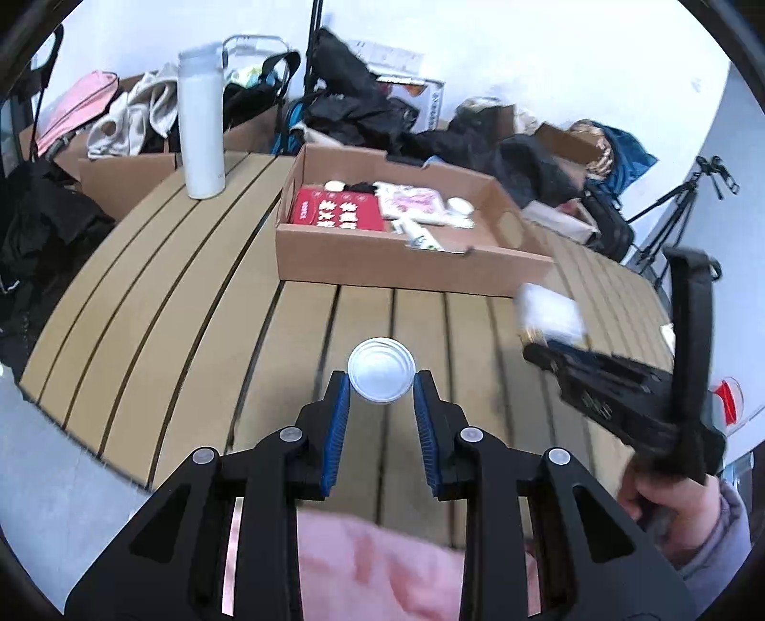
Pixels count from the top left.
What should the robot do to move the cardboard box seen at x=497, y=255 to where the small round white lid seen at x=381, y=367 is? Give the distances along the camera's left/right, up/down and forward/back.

Left: 12.3 cm; down: 7.9 cm; back: 16.7 cm.

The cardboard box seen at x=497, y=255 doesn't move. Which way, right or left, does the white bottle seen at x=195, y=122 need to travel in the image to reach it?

Right.

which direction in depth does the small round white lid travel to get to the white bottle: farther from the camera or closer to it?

Farther.

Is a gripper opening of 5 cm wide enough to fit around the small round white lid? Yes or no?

Yes.

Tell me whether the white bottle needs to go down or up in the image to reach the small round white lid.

Down.

